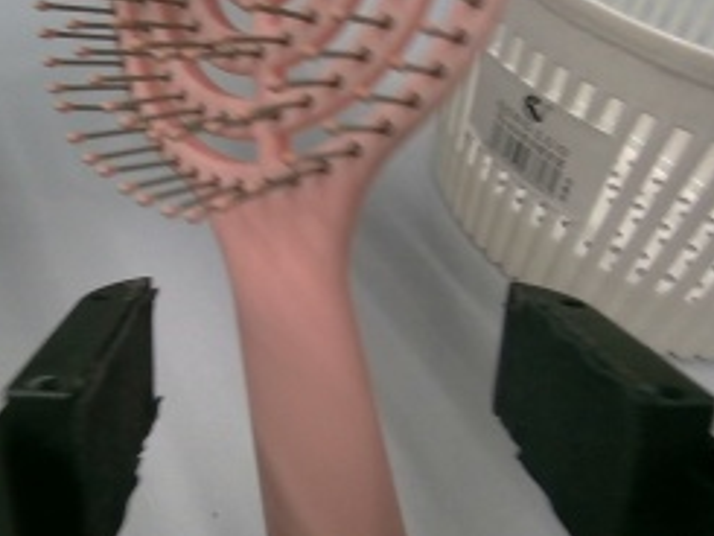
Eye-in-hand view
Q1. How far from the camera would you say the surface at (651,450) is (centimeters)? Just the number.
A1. 7

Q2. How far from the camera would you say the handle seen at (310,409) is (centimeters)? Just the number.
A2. 8

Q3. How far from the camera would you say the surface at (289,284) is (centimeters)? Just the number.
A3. 8

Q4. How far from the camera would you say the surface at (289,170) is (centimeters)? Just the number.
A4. 8

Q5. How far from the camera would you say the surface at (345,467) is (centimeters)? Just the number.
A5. 8

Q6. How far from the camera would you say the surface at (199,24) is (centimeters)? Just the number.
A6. 9

